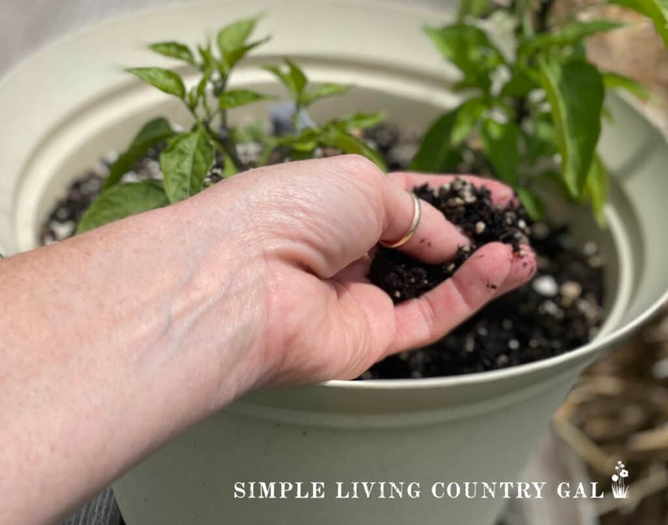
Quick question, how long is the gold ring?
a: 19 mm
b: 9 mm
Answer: a
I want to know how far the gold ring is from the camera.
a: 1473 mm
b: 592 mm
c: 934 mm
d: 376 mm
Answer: d
